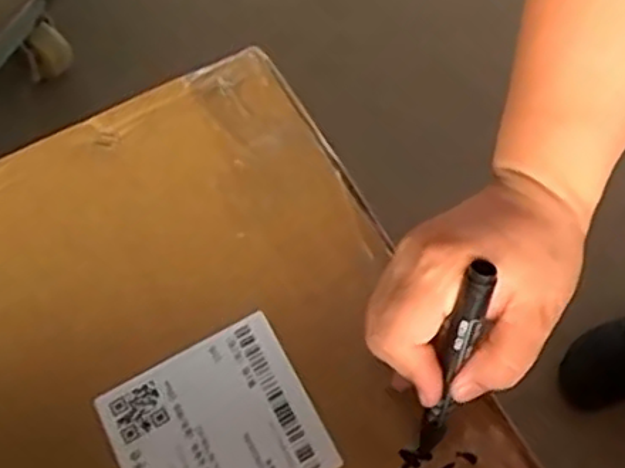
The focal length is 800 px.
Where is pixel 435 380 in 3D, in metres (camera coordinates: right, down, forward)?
(0.058, 0.069, 0.372)

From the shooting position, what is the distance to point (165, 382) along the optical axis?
45.4cm

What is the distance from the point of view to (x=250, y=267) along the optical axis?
0.478m

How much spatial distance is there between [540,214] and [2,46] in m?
1.035

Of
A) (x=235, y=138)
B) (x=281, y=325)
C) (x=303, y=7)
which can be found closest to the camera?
(x=281, y=325)

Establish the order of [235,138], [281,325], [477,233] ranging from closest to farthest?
[477,233]
[281,325]
[235,138]

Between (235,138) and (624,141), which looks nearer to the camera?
(624,141)

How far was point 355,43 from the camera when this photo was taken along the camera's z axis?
6.434 feet

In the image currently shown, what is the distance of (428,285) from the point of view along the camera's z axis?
356 mm

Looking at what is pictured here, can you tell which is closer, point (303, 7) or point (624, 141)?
point (624, 141)

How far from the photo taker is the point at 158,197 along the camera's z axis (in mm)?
511

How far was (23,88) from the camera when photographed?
1.310 metres

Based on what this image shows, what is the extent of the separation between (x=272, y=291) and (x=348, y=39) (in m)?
1.573

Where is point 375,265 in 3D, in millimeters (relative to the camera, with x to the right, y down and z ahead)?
(37, 18, 462)

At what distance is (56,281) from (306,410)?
16.9 cm

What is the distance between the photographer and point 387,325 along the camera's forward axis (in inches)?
14.24

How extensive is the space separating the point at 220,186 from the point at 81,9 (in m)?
1.107

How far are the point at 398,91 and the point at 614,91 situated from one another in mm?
1674

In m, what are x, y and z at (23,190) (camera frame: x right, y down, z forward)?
(-0.175, -0.027, 0.521)

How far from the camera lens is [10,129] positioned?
132.5 centimetres

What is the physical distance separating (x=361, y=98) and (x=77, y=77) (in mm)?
731

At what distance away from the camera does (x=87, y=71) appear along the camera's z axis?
1.511m
